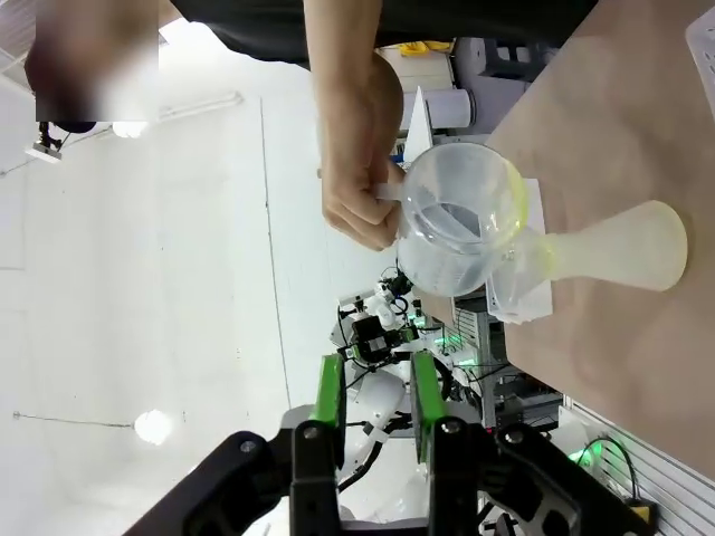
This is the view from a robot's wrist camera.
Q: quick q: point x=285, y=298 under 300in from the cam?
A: Yes
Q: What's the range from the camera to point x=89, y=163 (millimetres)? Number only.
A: 4233
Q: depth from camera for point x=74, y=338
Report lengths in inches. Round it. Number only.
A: 167
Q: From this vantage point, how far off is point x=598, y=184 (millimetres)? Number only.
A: 519
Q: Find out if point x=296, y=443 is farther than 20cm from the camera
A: No
